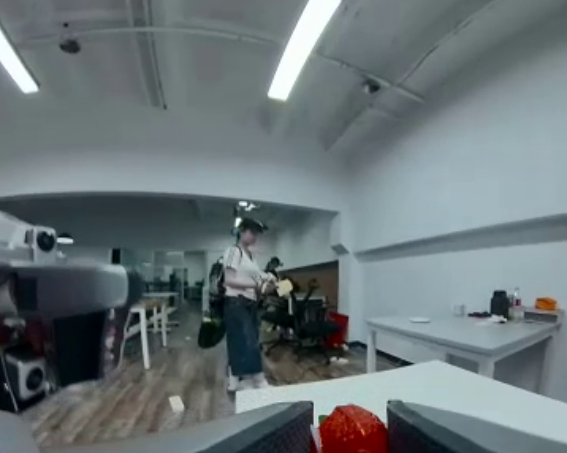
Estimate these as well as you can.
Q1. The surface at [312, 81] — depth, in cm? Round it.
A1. About 269 cm from the camera.

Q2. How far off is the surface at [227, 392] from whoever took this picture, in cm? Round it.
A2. Its depth is about 191 cm.

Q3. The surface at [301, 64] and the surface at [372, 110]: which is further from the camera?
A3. The surface at [372, 110] is further away.

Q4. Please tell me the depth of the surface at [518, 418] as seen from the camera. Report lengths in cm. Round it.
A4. I'd say 20 cm.

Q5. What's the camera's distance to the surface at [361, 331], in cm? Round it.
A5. It's 324 cm away.

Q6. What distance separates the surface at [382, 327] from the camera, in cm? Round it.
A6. Roughly 134 cm from the viewpoint.

